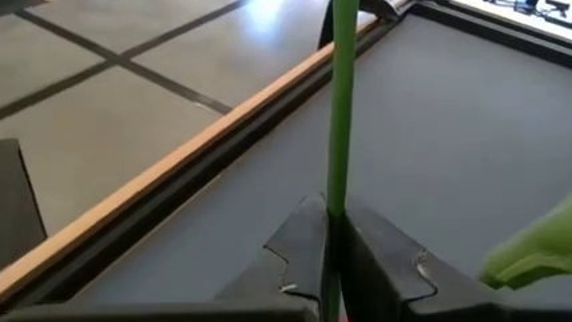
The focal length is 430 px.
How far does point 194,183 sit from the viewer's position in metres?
0.332

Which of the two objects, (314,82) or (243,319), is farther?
(314,82)

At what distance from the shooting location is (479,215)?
0.358m

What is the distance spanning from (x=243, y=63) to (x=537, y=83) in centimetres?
176.1

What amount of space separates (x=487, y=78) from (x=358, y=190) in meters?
0.308

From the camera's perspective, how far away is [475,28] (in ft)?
2.175

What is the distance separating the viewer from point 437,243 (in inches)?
12.96

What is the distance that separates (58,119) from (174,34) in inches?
35.05

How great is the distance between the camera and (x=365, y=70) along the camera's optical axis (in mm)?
522

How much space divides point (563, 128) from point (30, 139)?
162.1 cm

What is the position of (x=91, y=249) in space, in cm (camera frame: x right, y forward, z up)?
(-11.9, 26.8, -5.4)

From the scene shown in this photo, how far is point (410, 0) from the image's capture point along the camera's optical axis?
70.2cm

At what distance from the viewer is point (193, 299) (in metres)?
0.268

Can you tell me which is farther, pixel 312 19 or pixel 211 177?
pixel 312 19

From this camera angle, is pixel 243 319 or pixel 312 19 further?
pixel 312 19

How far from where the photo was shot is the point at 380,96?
480 millimetres

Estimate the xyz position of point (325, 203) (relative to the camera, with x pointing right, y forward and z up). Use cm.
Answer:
(0.9, 9.9, -1.0)
